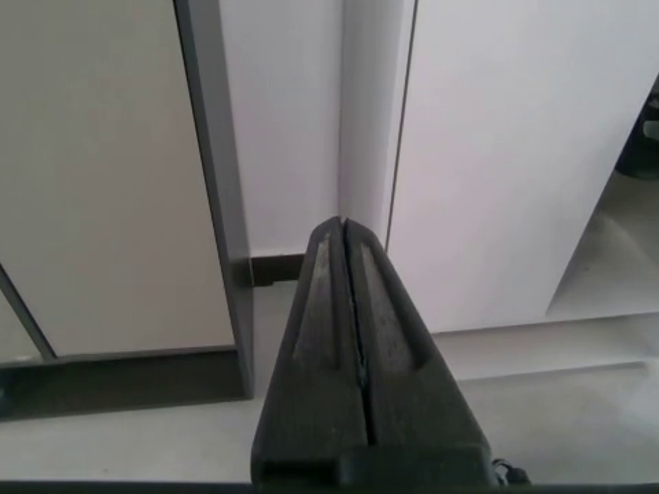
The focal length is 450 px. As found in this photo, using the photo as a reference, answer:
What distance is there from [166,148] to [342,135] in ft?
1.060

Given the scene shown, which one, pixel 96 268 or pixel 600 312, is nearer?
pixel 96 268

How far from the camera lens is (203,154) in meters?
0.429

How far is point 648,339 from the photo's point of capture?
760 millimetres

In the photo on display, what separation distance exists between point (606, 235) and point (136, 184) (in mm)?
779

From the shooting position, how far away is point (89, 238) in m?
0.468

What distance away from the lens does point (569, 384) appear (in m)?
0.751

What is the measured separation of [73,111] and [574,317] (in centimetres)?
69.1

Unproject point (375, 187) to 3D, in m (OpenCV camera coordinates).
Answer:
(0.051, -0.067, 0.505)

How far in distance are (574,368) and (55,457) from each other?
826 mm

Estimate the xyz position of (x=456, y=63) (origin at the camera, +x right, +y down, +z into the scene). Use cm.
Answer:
(11.4, -16.5, 41.1)

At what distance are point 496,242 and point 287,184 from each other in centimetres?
36.8

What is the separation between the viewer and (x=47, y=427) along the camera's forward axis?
0.639 metres

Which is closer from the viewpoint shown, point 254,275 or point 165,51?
point 165,51

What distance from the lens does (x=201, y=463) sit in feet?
2.008

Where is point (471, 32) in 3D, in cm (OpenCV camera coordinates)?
(12.3, -18.7, 39.6)

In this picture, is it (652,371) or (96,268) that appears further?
(652,371)

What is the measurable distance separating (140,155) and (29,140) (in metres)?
0.099

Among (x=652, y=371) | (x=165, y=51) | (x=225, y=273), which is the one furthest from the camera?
(x=652, y=371)

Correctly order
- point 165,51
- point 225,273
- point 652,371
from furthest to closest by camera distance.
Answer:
point 652,371
point 225,273
point 165,51

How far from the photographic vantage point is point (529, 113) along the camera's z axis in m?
0.453

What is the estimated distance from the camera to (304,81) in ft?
2.228

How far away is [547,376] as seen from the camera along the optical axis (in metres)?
0.762
